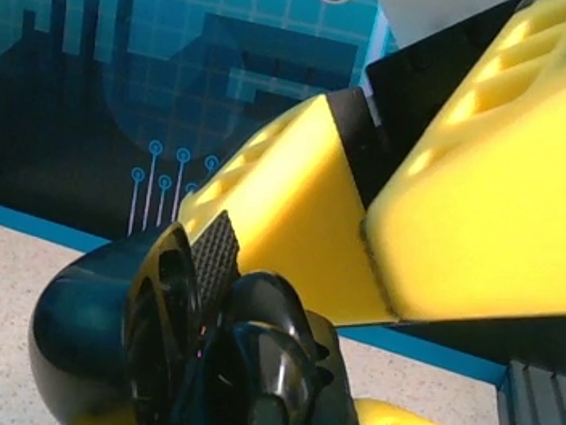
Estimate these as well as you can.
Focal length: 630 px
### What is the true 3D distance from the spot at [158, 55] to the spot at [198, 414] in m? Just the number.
0.691

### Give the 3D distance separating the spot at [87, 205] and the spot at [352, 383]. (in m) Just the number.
0.413

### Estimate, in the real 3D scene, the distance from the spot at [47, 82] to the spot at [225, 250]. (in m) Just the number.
0.724

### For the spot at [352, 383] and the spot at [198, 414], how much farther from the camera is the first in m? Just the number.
0.528

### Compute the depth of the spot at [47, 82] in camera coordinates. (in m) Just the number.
0.762

